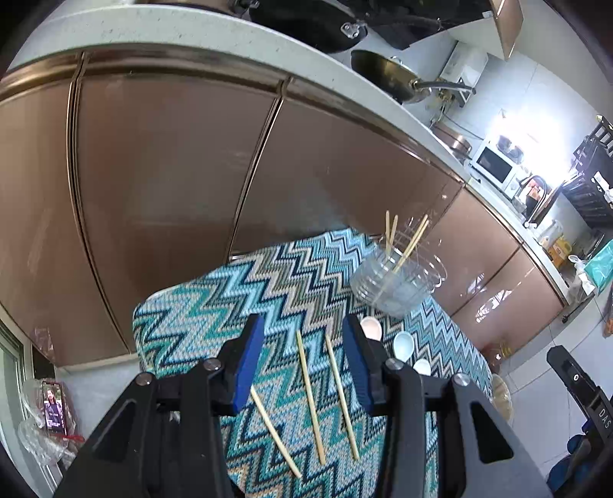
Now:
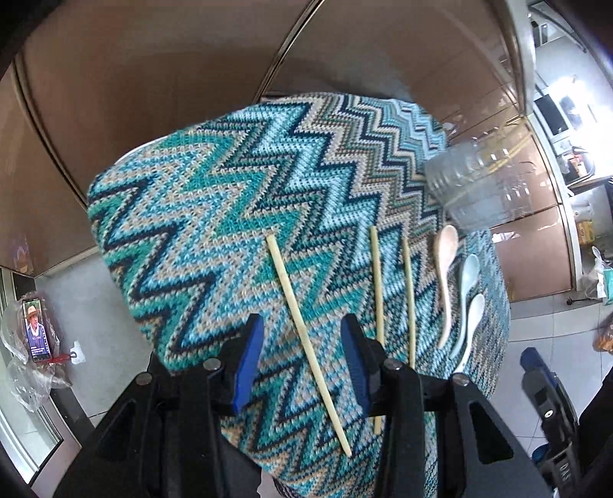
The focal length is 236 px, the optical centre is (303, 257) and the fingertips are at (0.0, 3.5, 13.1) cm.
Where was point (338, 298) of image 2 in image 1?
[275, 372]
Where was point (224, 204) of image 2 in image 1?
[207, 324]
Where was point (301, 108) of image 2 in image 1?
[248, 265]
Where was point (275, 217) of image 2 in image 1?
[234, 330]
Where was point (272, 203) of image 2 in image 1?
[232, 323]
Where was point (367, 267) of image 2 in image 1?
[295, 355]
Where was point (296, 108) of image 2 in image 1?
[245, 265]
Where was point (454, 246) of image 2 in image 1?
[378, 331]
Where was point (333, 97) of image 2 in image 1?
[271, 251]
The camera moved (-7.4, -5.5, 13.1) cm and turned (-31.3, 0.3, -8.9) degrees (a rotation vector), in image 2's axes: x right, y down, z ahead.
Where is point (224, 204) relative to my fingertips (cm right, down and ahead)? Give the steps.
Same point in image 1: (207, 324)
Lens distortion: too large to triangulate
Depth by eye ≈ 14.7 cm
Right of the camera ≈ -5.2 cm
Down from the camera ≈ -3.5 cm
From the fingertips = (right, down, depth) − fingertips = (-5.2, -3.5, 14.7) − (0.0, 3.5, 13.1) = (-5.2, -7.0, 1.6) cm
Between the fingers? no
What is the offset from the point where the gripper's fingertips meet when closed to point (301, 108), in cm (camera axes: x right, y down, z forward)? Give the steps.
Same point in image 1: (248, 265)
Lens distortion: noticeable, but triangulation still works here
Corrected for the turn = (248, 265) rotated by (31.3, -0.3, 8.9) degrees = (248, 114)
Parallax in x = 248 − 301 = -53 px
Pixels from centre = 248 − 303 = -55 px
Depth = (focal length × move right − pixels from centre × move ahead) / parallax = (236 × (-7.4) − (-55) × 13.1) / (-53) = (-1746.4 − (-720.5)) / (-53) = -1025.9 / (-53) = 19.4 cm
Right of the camera ≈ -0.1 cm
Down from the camera ≈ -14.4 cm
From the fingertips = (right, down, depth) − fingertips = (-0.1, -14.4, 19.4) − (0.0, 3.5, 13.1) = (-0.1, -17.9, 6.3) cm
Between the fingers? no
